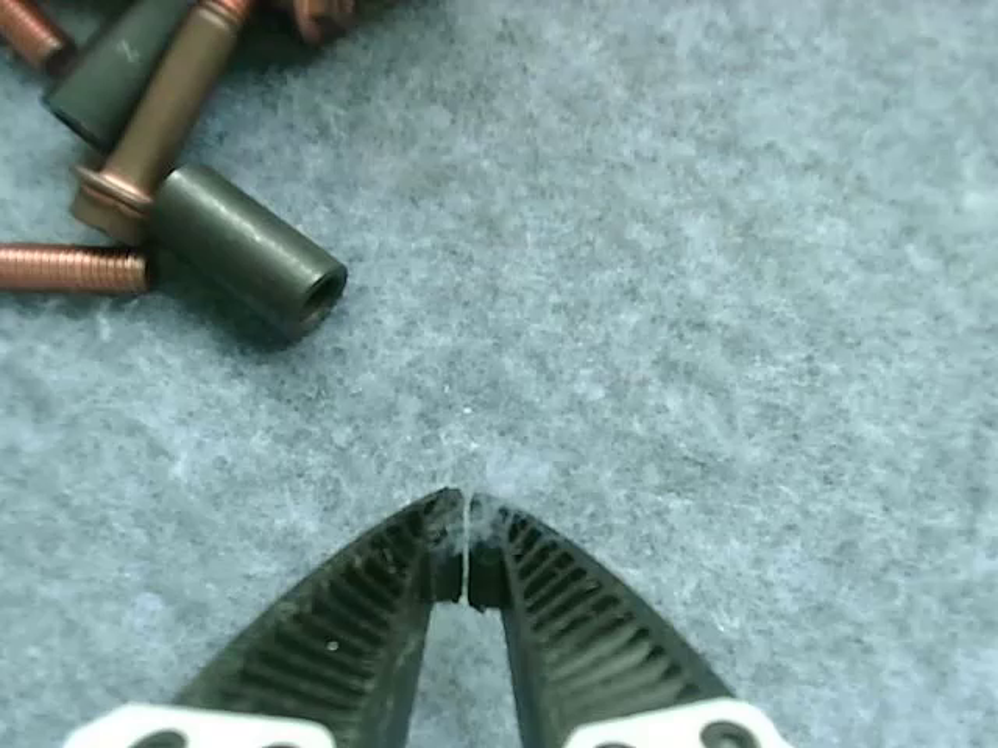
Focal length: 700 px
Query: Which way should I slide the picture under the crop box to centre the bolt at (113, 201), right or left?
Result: right
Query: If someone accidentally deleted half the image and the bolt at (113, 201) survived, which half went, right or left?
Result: right
